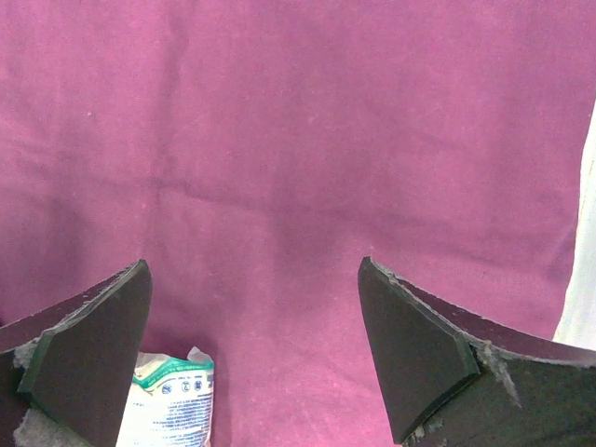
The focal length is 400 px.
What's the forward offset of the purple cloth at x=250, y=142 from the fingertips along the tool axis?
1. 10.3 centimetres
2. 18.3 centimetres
1
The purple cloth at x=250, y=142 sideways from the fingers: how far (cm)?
left 0.3 centimetres
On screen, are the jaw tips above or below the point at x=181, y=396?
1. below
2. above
2
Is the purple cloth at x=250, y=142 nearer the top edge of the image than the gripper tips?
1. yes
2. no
1
